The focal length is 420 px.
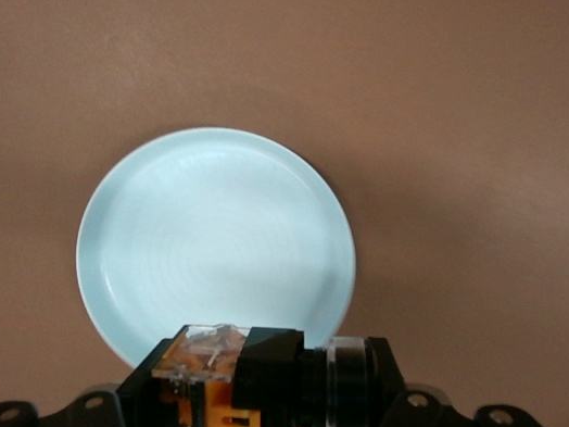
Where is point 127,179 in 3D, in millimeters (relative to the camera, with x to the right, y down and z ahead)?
(-103, -22, 281)

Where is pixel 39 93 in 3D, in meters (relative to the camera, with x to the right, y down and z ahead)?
(-0.162, -0.079, 0.281)

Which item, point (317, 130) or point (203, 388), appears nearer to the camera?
point (203, 388)

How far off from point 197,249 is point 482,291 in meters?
0.212

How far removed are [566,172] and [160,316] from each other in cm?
31.0

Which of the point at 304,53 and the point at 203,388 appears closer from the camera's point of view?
the point at 203,388

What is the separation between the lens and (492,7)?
0.273 metres

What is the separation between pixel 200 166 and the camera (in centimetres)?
28.3

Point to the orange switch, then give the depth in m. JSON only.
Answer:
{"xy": [267, 363], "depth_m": 0.120}

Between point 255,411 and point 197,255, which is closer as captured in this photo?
point 255,411

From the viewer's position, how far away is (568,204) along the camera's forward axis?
0.298 meters

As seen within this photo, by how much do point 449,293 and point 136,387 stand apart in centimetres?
25.0

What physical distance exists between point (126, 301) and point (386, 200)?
0.197 metres

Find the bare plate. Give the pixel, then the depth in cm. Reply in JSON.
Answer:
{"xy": [214, 234], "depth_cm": 29.2}

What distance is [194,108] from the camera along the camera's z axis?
0.284 m

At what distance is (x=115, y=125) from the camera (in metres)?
0.285

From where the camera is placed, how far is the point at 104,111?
283 millimetres

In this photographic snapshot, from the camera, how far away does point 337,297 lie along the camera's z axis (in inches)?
11.47

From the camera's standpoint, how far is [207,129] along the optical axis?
26.9cm
